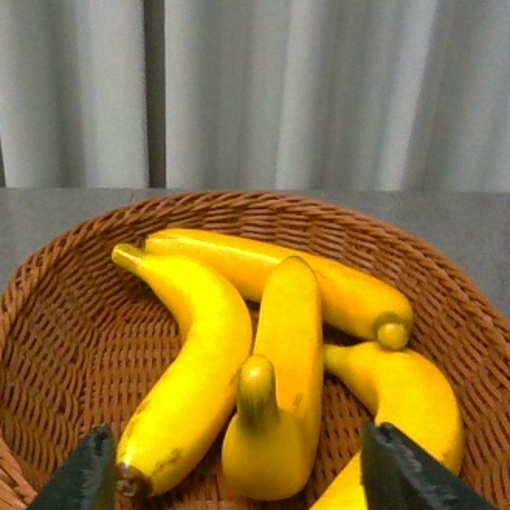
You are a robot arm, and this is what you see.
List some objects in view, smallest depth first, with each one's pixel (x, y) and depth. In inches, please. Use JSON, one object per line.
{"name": "yellow banana", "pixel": [268, 447], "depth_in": 10.0}
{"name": "yellow banana", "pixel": [180, 417], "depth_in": 11.0}
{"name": "yellow banana", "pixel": [360, 304], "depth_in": 13.9}

